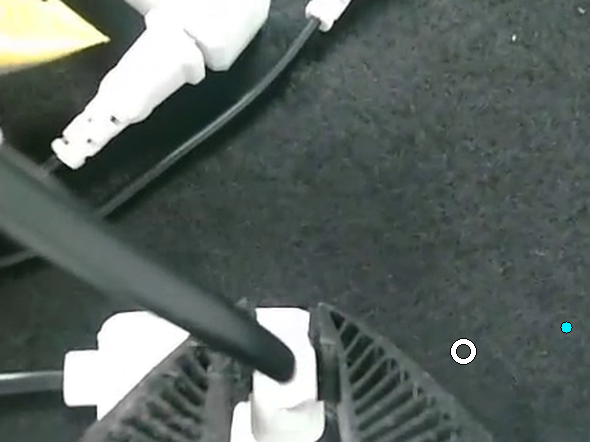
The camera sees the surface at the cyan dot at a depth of 16.0 cm.
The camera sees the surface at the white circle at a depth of 15.6 cm.
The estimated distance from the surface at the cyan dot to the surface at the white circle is 2.9 cm.
